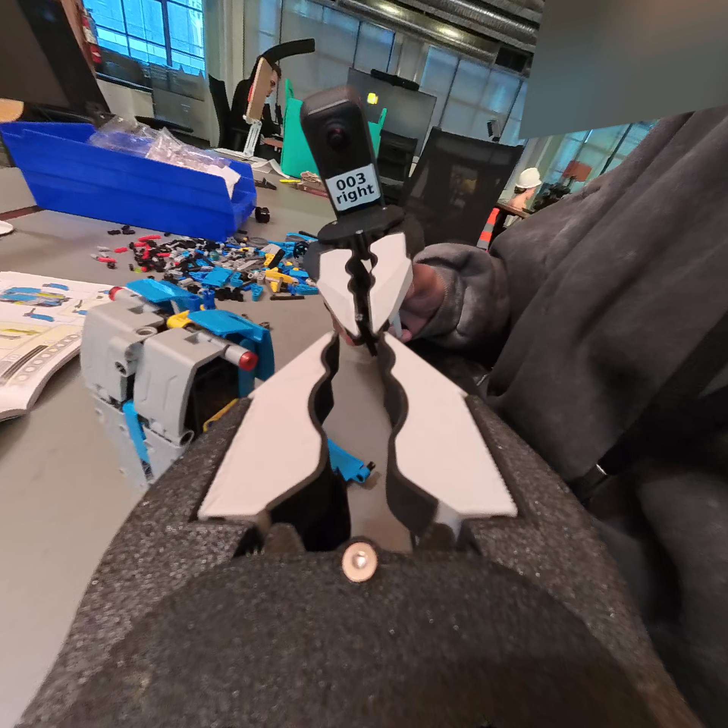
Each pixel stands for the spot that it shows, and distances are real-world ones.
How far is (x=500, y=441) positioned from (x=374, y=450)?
173 mm

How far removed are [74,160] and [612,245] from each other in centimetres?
64.4

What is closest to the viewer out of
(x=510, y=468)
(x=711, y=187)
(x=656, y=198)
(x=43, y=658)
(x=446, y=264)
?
(x=510, y=468)

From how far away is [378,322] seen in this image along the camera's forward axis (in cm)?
16.2

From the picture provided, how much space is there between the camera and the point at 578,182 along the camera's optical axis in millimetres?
4954

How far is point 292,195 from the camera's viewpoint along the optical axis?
1000 mm

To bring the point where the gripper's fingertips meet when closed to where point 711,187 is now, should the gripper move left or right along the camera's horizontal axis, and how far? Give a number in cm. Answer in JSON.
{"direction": "right", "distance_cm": 20.0}

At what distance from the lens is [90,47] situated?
2.940 meters

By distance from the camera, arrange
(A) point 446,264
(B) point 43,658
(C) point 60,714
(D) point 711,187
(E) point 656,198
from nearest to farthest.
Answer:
(C) point 60,714 → (B) point 43,658 → (D) point 711,187 → (E) point 656,198 → (A) point 446,264

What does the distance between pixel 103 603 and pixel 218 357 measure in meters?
0.091

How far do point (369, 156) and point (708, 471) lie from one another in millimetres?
277

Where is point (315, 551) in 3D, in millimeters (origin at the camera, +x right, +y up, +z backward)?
(-28, -107, -175)

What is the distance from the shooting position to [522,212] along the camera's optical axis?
10.164 ft

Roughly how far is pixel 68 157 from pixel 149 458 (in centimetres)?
52.6

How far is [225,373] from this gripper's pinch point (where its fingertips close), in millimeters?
66

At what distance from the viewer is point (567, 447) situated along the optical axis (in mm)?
224

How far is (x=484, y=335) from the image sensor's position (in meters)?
0.354

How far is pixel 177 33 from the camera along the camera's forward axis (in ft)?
15.364

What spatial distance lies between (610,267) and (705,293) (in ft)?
0.204

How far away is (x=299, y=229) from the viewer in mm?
697

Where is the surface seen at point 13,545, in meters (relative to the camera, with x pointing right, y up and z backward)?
(-0.168, -0.087, -0.147)

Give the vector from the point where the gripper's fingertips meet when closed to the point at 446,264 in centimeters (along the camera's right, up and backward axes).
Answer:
(9.1, 9.6, -18.5)

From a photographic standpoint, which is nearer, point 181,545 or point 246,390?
point 181,545

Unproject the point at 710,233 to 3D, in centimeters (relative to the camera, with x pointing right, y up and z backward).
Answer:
(19.3, 7.3, -17.0)

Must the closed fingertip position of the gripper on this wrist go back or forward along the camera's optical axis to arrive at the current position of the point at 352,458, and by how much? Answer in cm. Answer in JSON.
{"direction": "forward", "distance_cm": 7.3}

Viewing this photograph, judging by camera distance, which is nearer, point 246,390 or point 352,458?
point 246,390

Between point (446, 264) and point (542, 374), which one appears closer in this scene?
point (542, 374)
